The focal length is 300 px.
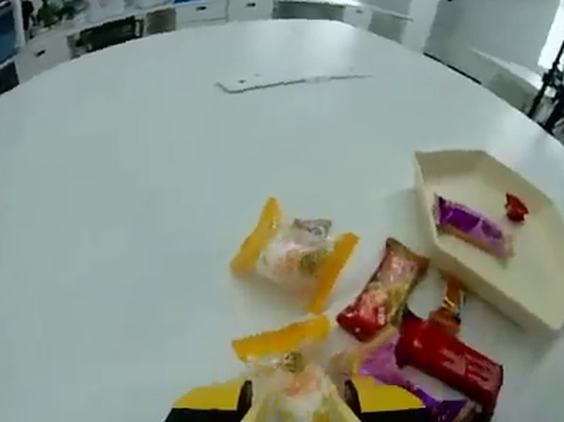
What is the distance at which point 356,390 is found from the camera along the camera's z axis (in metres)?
0.083

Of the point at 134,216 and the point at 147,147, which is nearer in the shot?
the point at 134,216

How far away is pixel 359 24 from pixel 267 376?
3290 mm

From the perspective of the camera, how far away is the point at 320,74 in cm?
47.6

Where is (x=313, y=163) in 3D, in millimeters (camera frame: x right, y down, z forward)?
(29, -46, 281)

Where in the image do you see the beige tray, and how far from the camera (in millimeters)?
[539,299], 177 millimeters

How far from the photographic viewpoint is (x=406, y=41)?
3461 millimetres

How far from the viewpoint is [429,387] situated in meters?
0.135

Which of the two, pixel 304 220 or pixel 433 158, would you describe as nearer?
pixel 304 220

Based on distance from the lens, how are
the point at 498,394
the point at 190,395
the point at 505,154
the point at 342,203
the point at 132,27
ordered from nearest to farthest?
the point at 190,395 < the point at 498,394 < the point at 342,203 < the point at 505,154 < the point at 132,27

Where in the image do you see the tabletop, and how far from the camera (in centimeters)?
(44, 236), 20.0 centimeters

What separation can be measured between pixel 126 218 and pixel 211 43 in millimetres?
577

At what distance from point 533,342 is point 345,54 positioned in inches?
25.64

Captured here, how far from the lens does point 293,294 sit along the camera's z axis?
0.580 ft

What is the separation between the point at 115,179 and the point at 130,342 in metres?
0.163

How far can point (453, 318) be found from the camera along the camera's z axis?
6.41 inches

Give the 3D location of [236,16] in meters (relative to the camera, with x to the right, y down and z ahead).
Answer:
(-0.364, -1.538, 1.959)

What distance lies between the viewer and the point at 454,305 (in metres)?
0.168

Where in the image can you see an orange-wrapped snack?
(296, 402)

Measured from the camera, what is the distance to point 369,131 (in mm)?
339
